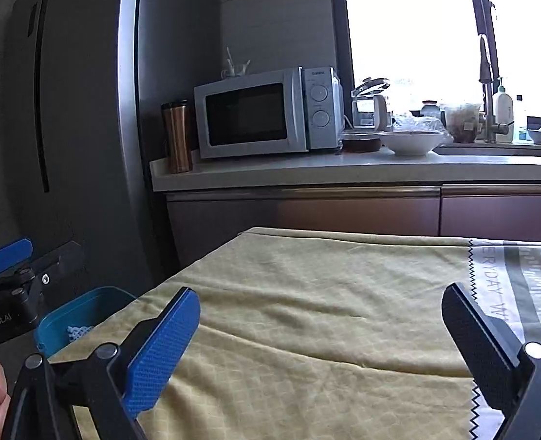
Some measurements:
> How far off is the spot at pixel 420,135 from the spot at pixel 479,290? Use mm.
510 mm
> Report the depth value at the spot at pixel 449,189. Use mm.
572 mm
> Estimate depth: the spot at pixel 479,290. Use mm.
268 mm
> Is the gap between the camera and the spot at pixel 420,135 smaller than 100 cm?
yes
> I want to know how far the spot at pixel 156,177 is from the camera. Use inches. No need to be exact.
31 in
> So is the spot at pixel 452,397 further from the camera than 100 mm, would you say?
yes
